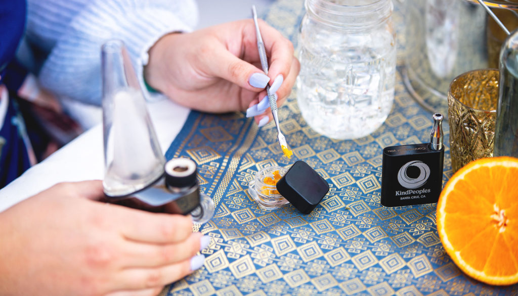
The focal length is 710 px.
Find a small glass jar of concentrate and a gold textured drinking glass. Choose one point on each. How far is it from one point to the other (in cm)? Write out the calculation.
Small glass jar of concentrate: pixel (267, 188), depth ~ 52.2 cm
Gold textured drinking glass: pixel (472, 115), depth ~ 50.1 cm
Offset across the image ~ 15.3 cm
Depth offset = 52.2 - 50.1 = 2.1 cm
Distance = sqrt(offset across the image**2 + depth offset**2) = sqrt(15.3**2 + 2.1**2) = 15.4 cm
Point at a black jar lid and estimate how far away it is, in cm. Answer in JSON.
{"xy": [302, 187], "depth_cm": 51.0}
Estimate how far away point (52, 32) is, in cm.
68.7
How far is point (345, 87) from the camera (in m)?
0.58
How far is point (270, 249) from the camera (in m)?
0.49
